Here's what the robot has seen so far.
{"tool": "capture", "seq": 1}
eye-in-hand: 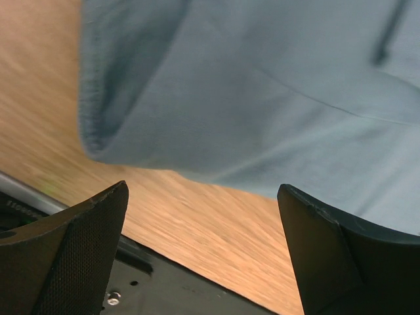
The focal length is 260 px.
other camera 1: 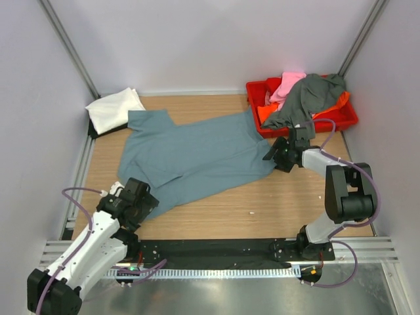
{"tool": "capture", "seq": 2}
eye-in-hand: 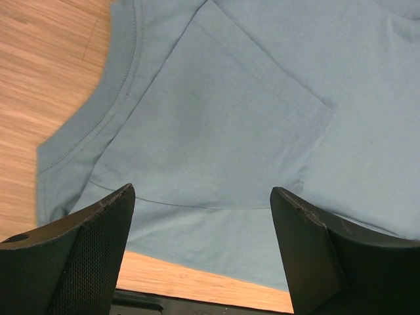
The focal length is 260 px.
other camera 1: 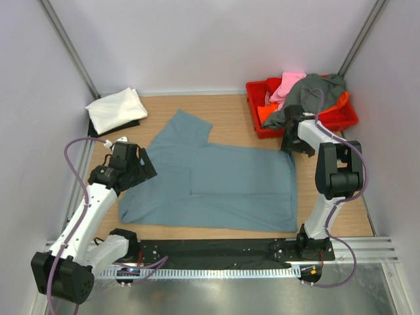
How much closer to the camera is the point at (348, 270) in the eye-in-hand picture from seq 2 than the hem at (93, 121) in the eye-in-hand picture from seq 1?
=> 6.8 cm
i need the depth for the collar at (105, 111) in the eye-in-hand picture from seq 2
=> 24.4 cm
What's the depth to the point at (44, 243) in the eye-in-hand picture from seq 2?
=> 6.8 cm
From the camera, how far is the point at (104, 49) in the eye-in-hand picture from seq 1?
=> 12.2 cm
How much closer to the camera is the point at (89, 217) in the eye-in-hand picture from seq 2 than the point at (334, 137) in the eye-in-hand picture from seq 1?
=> 8.4 cm
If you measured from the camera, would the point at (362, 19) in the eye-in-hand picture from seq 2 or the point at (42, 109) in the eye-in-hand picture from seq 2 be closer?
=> the point at (42, 109) in the eye-in-hand picture from seq 2
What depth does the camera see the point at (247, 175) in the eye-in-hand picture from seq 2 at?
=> 29.4 cm
